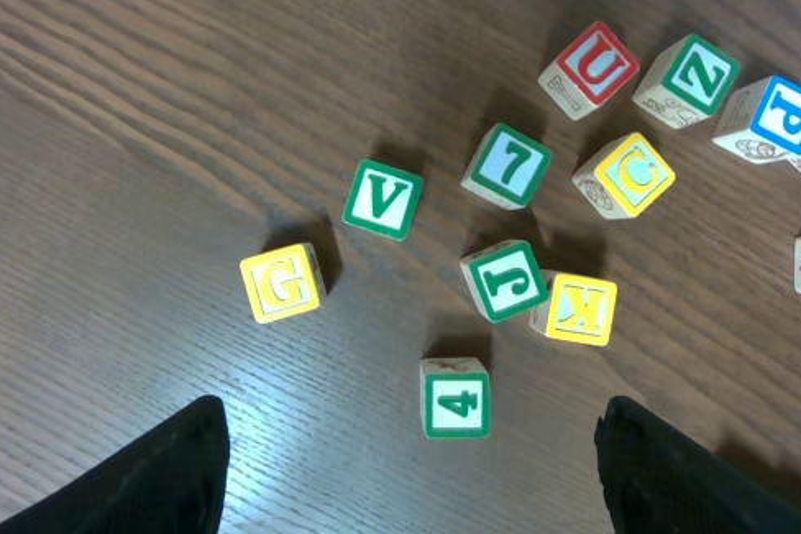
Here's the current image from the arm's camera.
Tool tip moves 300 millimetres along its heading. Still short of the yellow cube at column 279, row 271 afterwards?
No
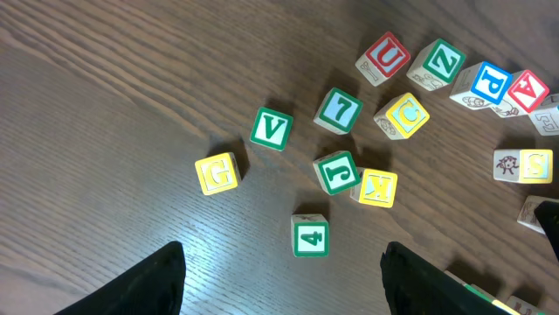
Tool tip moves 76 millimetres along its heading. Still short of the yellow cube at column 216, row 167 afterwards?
Yes
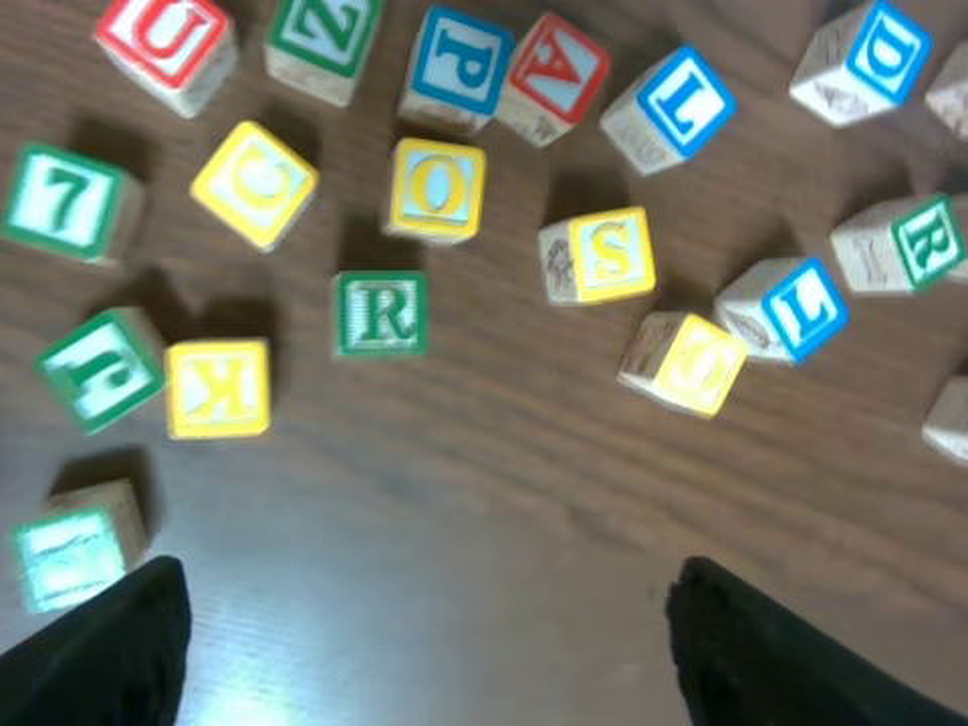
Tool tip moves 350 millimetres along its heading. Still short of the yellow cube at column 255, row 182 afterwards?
No
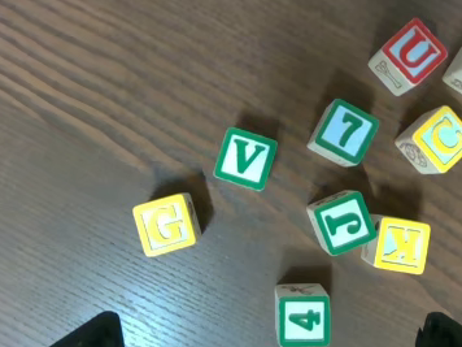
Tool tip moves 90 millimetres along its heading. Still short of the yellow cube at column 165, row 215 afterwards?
Yes
